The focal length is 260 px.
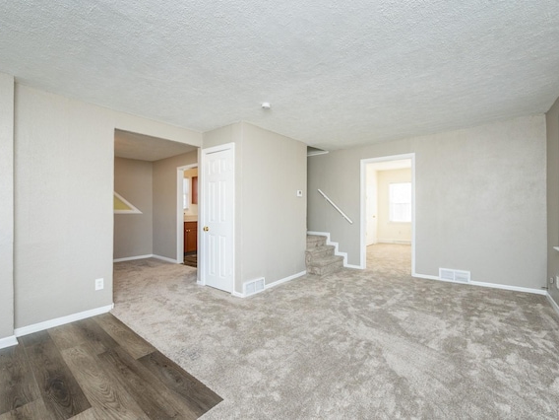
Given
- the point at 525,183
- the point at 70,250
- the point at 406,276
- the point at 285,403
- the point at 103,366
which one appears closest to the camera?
the point at 285,403

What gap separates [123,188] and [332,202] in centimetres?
482

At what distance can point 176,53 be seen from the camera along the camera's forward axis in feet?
6.72

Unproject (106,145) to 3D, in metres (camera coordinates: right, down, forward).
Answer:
(-2.07, -0.77, 3.20)

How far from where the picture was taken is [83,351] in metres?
2.31

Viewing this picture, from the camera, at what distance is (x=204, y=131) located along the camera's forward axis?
13.7 ft

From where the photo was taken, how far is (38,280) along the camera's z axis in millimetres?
2727

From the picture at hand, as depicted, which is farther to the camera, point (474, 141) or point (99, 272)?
point (474, 141)

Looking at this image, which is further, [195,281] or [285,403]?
[195,281]

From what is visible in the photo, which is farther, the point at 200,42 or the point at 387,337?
the point at 387,337

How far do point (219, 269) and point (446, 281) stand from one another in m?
3.62

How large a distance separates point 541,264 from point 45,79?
6.18 meters

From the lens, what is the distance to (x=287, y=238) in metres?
4.47

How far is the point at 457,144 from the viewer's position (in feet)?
13.5

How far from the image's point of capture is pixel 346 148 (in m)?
5.29

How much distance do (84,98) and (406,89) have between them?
3434 millimetres

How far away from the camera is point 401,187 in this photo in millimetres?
8957

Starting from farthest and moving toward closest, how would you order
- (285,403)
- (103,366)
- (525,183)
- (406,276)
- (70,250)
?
(406,276), (525,183), (70,250), (103,366), (285,403)

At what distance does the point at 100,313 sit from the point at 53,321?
0.42 m

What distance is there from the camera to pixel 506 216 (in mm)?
3749

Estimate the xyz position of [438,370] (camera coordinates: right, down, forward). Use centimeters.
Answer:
(119, 119, 193)

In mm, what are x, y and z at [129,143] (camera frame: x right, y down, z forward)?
(-2721, -1205, 4817)

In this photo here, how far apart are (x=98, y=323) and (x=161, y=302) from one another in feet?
2.35
